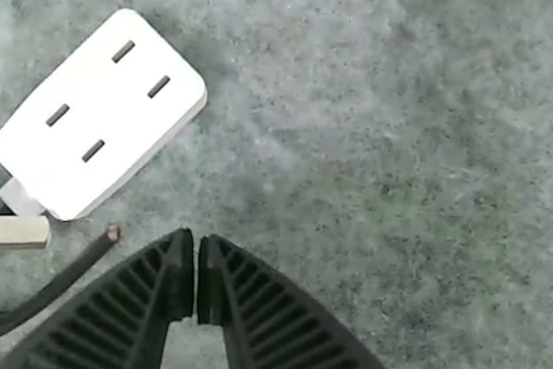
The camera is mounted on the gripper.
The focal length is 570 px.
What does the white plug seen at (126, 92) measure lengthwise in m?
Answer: 0.058 m
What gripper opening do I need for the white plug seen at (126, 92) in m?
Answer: 0.032 m
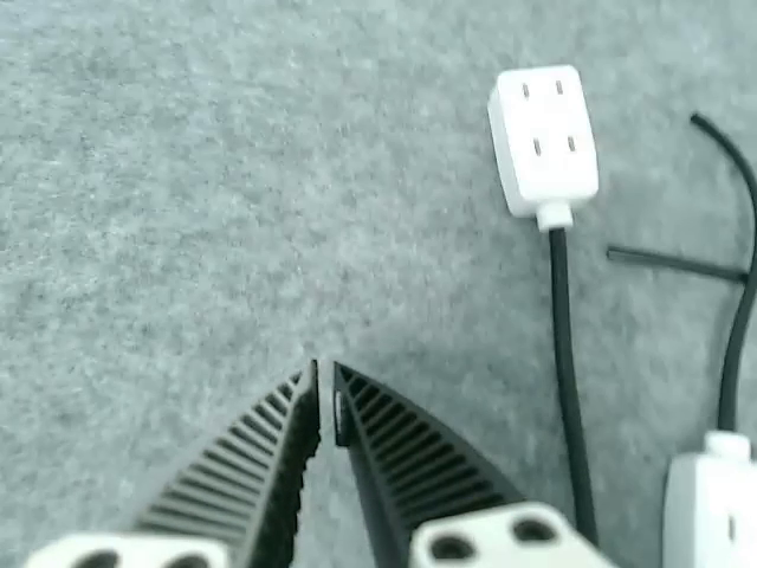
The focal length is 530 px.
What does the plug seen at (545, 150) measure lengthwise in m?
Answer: 0.047 m
